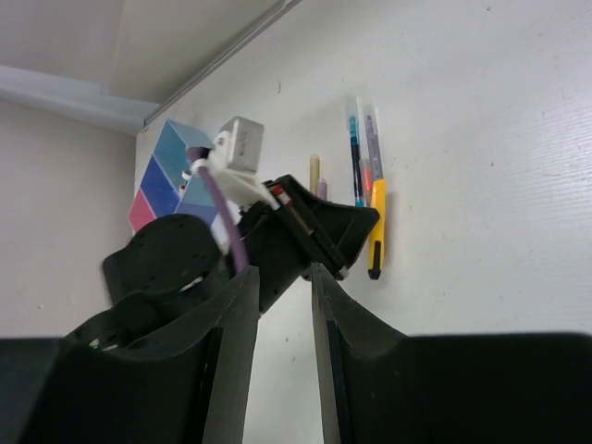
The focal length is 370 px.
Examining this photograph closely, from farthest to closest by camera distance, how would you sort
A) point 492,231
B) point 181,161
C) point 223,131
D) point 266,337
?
1. point 181,161
2. point 266,337
3. point 492,231
4. point 223,131

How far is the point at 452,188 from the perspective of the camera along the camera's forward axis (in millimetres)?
353

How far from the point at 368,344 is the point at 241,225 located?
8.85 inches

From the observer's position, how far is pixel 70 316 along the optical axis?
810 mm

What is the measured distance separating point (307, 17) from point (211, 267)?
0.460 meters

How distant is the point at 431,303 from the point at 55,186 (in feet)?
2.864

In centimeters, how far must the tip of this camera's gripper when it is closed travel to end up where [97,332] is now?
16.8

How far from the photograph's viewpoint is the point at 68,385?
1.29 inches

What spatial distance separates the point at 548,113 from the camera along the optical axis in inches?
11.95

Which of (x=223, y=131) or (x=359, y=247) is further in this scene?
(x=359, y=247)

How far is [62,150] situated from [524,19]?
0.954 meters

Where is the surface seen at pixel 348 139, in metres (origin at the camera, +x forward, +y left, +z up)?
(0.450, -0.062, 0.105)

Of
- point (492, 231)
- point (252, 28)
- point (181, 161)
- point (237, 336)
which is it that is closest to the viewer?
point (237, 336)

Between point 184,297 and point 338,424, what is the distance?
0.162 metres

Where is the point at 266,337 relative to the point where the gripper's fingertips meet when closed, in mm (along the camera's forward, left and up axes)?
(364, 38, -139)

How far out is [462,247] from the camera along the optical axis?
0.340m

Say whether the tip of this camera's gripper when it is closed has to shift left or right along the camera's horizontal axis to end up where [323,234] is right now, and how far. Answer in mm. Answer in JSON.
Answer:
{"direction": "right", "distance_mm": 27}

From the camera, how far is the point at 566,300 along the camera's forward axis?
281mm

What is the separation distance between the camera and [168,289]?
201mm

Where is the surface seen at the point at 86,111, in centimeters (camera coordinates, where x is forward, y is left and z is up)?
(90.5, 52.9, 28.3)

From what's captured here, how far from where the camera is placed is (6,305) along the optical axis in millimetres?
734

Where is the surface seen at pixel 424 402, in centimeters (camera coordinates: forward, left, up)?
(3.0, -1.0, -1.5)

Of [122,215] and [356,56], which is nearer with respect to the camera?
[356,56]

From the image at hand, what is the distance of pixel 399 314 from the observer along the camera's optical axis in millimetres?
377

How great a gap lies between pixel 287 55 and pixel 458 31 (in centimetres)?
26.3

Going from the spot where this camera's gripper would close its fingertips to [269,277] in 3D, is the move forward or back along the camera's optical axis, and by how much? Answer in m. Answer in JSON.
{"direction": "forward", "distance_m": 0.133}

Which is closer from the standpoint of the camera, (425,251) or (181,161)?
(425,251)
